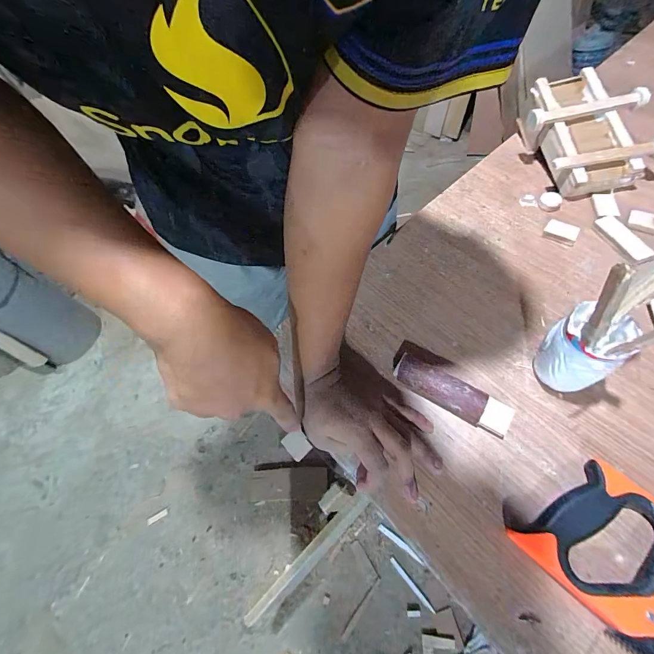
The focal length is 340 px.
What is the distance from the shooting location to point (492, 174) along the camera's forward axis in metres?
0.540

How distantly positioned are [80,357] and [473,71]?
1580 mm

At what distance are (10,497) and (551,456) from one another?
59.66 inches

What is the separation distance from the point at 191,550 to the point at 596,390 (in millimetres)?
1112

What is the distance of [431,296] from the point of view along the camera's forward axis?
0.464 meters

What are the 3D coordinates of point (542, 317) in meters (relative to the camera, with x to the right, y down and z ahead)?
(0.270, -0.013, 0.420)

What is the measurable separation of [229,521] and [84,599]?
0.411m

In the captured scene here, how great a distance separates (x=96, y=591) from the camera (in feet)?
3.317

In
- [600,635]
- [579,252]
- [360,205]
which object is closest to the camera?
[360,205]

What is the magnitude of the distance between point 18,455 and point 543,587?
154.3 centimetres

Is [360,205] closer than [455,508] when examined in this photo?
Yes

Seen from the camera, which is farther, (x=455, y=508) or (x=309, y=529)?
(x=309, y=529)

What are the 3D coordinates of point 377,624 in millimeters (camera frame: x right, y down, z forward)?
(130, 738, 895)

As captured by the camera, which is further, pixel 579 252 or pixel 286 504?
pixel 286 504

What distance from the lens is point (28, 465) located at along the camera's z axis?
1203 millimetres

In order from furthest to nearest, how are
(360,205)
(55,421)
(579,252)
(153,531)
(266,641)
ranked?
(55,421), (153,531), (266,641), (579,252), (360,205)

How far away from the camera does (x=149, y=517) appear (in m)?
1.087

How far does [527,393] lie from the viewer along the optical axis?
386mm

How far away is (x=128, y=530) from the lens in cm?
108.9

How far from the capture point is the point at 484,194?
20.67 inches

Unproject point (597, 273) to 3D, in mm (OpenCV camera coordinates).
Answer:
(350, -70, 428)

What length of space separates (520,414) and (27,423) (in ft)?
5.079

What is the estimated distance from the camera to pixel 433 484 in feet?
1.164
